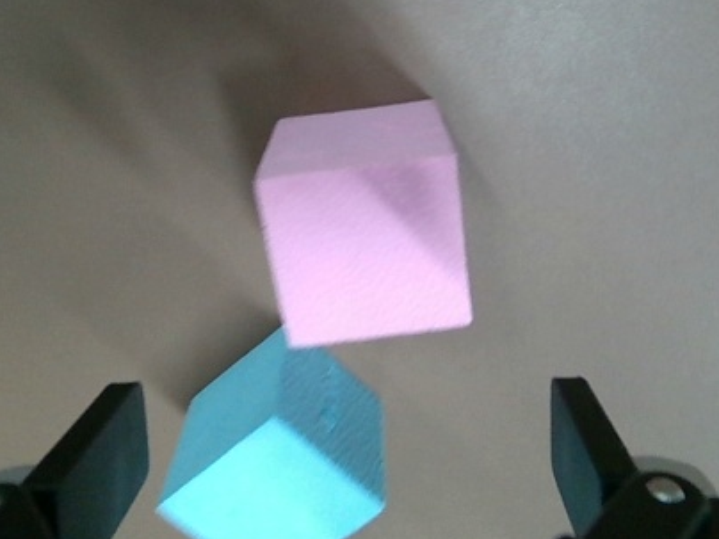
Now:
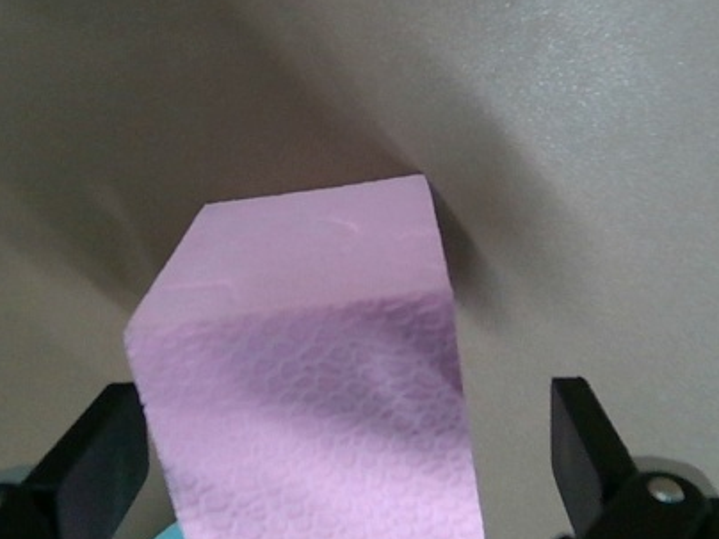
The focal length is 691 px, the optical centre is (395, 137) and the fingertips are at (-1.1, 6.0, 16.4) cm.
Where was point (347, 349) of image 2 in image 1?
[390, 191]
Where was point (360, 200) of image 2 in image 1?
[390, 113]
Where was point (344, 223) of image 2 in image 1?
[381, 125]
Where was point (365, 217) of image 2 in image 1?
[395, 122]
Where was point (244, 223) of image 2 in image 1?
[311, 127]
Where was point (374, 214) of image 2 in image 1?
[401, 121]
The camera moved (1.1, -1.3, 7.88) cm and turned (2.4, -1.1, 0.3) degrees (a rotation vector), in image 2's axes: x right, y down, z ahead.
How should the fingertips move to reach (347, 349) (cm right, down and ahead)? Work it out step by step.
Match in image 1: (390, 191)
Lens distortion: small
With the camera's turn undone = (390, 191) rotated by (-2.4, 1.1, -0.3) degrees = (404, 220)
Parallax in y = 220 - 349 = -129 px
Pixels from centre = 220 - 137 = 83 px
Depth = (focal length × move down - pixels from centre × move ahead) / parallax = (691 × (-1.3) - 83 × 7.88) / (-129) = (-898.3 - 654.04) / (-129) = -1552.34 / (-129) = 12.0 cm
Right of the camera = (x - centre x) × depth / focal length = (347 - 395) × 12.0 / 691 = -0.8 cm
Down from the camera = (y - centre y) × depth / focal length = (349 - 137) × 12.0 / 691 = 3.7 cm
Offset = (right, down, depth) - fingertips = (-0.8, 3.7, 12.0) - (-1.1, 6.0, 16.4) = (0.3, -2.3, -4.4) cm
If I closed now, would that point be between the fingertips? no
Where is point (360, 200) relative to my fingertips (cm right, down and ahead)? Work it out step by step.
Match in image 1: (390, 113)
Lens distortion: small
With the camera's turn undone = (390, 113) rotated by (-2.4, 1.1, -0.3) degrees = (403, 142)
Parallax in y = 142 - 200 = -58 px
Pixels from centre = 142 - 137 = 5 px
Depth = (focal length × move down - pixels from centre × move ahead) / parallax = (691 × (-1.3) - 5 × 7.88) / (-58) = (-898.3 - 39.4) / (-58) = -937.7 / (-58) = 16.2 cm
Right of the camera = (x - centre x) × depth / focal length = (360 - 395) × 16.2 / 691 = -0.8 cm
Down from the camera = (y - centre y) × depth / focal length = (200 - 137) × 16.2 / 691 = 1.5 cm
Offset = (right, down, depth) - fingertips = (-0.8, 1.5, 16.2) - (-1.1, 6.0, 16.4) = (0.3, -4.5, -0.2) cm
If I closed now, would that point be between the fingertips? no
